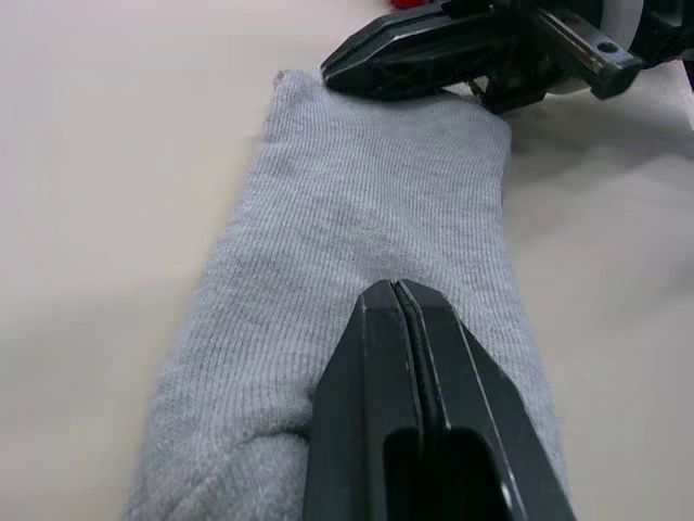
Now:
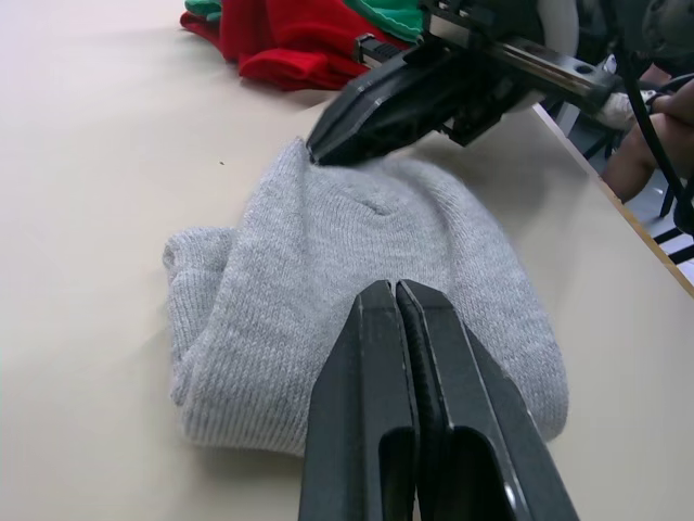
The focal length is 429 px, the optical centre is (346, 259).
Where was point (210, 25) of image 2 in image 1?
out of view
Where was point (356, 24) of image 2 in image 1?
out of view
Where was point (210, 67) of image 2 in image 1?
out of view
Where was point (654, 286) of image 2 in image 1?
out of view
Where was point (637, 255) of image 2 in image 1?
out of view
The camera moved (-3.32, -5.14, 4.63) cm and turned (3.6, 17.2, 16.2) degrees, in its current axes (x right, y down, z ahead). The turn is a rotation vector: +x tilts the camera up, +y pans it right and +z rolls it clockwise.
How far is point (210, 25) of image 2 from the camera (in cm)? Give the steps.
In image 1: out of view, so can't triangulate
Estimated depth ≈ 30.8 cm
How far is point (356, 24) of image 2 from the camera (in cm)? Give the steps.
In image 1: out of view, so can't triangulate
Estimated depth ≈ 25.6 cm
